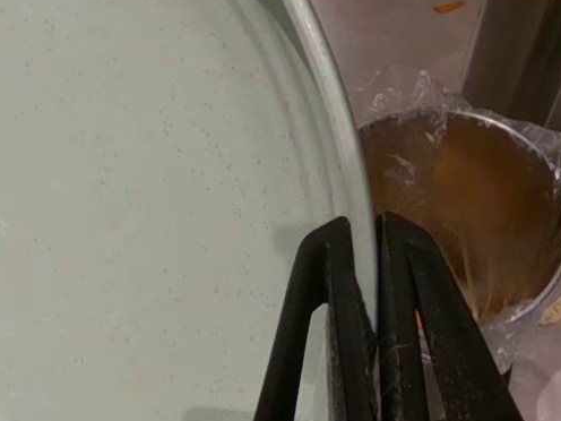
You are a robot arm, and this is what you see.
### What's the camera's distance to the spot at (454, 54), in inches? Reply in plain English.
The spot at (454, 54) sits 40.6 in from the camera.

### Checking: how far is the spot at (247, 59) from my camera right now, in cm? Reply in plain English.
The spot at (247, 59) is at a depth of 14.5 cm.

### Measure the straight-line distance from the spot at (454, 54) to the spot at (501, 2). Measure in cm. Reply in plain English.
As the crow flies, the spot at (454, 54) to the spot at (501, 2) is 22.0 cm.

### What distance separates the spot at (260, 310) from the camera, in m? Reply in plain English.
The estimated depth of the spot at (260, 310) from the camera is 0.156 m.

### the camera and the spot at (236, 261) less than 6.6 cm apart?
No

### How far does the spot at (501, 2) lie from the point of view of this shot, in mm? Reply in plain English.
The range from the camera to the spot at (501, 2) is 811 mm.

